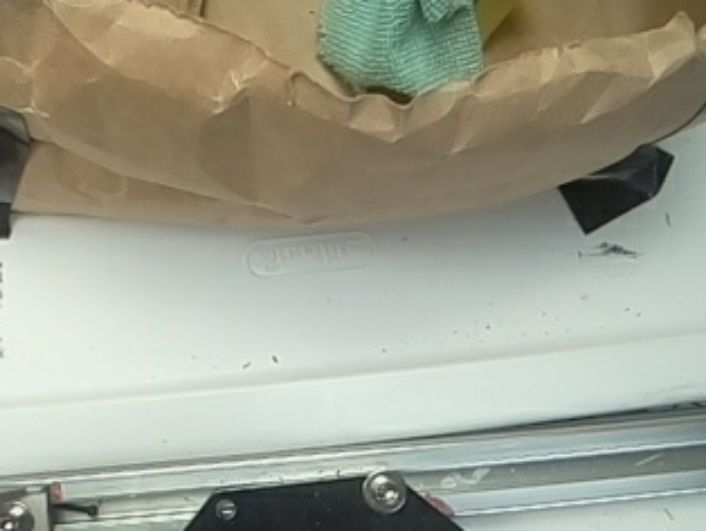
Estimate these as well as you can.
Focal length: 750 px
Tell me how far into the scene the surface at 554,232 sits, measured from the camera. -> Roughly 31.3 cm.
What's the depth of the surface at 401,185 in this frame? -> Roughly 20.2 cm.
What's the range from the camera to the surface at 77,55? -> Roughly 16.2 cm.
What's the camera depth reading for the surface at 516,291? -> Roughly 30.8 cm.
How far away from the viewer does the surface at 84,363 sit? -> Roughly 28.2 cm.
